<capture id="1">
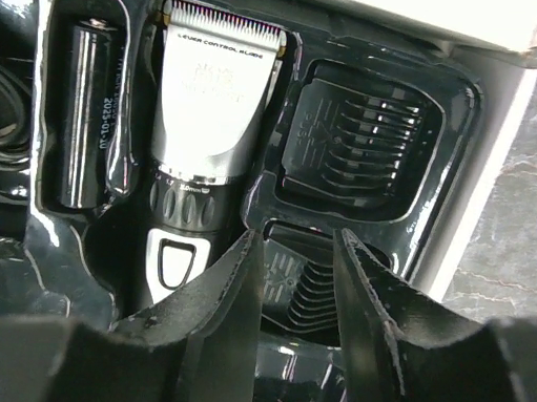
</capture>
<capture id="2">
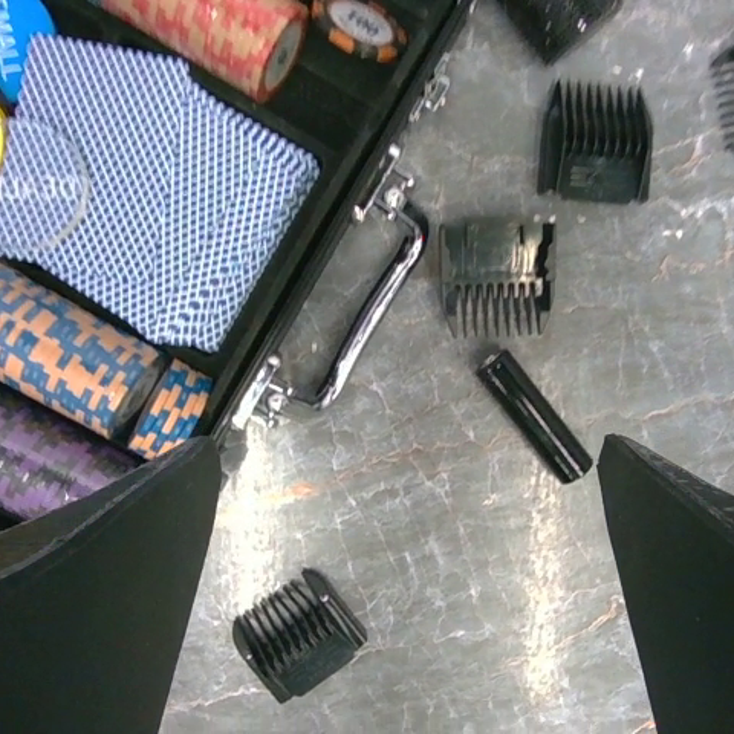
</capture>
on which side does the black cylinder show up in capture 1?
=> left
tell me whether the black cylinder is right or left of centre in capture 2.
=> right
